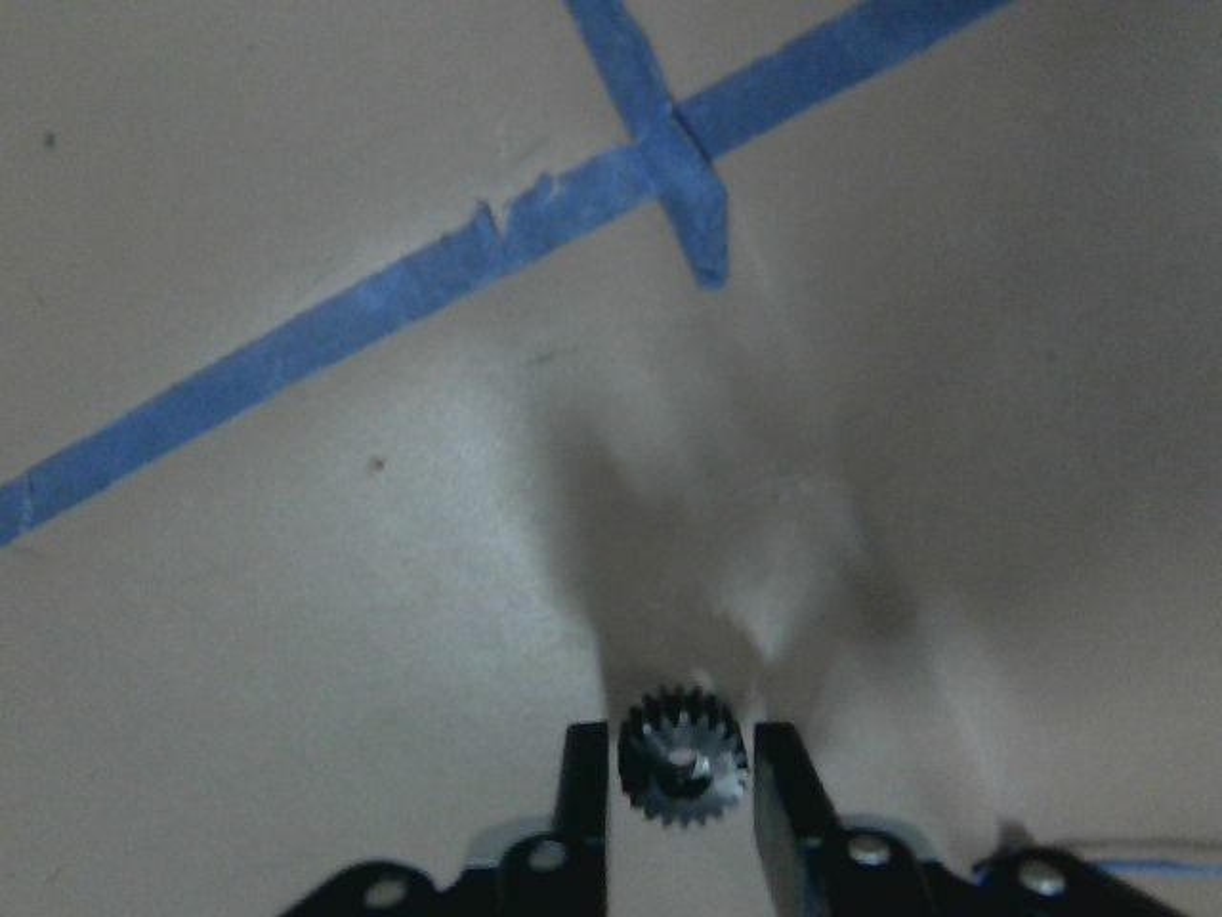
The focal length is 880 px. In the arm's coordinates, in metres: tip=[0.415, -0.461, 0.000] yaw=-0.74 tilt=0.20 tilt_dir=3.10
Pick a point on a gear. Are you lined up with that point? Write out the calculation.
Gear: pixel (680, 740)
Where the gripper would land: (682, 784)
Offset right in the picture ≈ 0.000 m
Offset up in the picture ≈ 0.012 m
Picture right, in the arm's axes = (cos(yaw), sin(yaw)) = (cos(-0.74), sin(-0.74)) = (0.738, -0.674)
Picture up, in the arm's axes = (-sin(yaw), cos(yaw)) = (0.674, 0.738)
Move = offset right × picture right + offset up × picture up = 0.000 × (0.738, -0.674) + 0.012 × (0.674, 0.738) = (0.008, 0.009) m
Goal = tip + move = (0.415, -0.461) + (0.008, 0.009) = (0.423, -0.452) m
Distance to move = √(0.008² + 0.009²) = 0.012 m
Lined up (within 0.02 m)? 0.012 < 0.02, so yes
